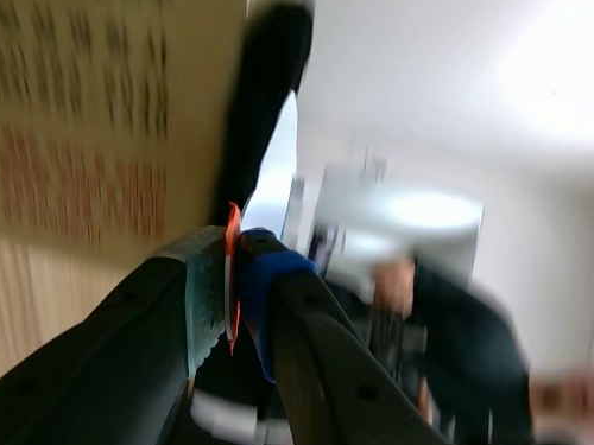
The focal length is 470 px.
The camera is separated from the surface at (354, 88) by 81.5 inches.
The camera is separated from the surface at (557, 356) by 92.1 inches.
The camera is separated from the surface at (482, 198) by 98.1 inches.
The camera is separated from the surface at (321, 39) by 70.1 inches.
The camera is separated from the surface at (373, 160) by 101.6 inches.
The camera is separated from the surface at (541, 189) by 97.0 inches.
